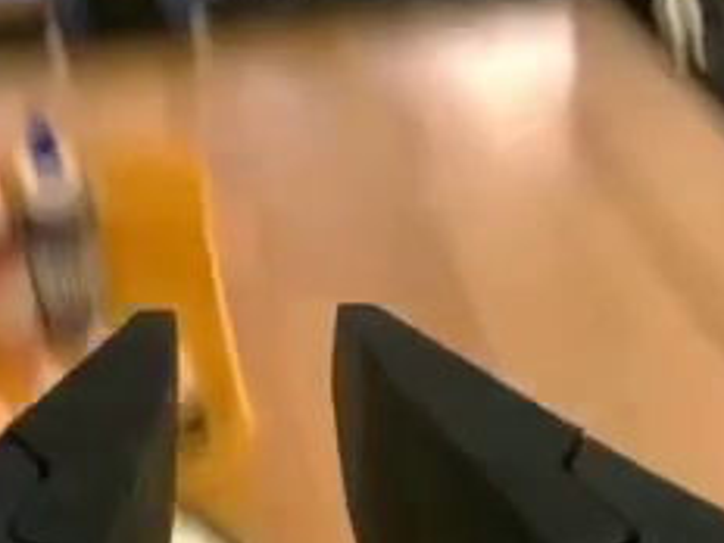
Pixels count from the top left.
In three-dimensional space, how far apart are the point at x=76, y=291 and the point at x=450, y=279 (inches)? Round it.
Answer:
8 in
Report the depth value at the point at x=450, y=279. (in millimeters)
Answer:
578 mm
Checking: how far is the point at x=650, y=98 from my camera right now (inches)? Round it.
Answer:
29 in
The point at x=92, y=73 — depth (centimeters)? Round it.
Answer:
78 cm
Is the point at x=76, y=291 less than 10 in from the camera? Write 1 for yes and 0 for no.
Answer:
0
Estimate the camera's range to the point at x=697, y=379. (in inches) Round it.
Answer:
21 in
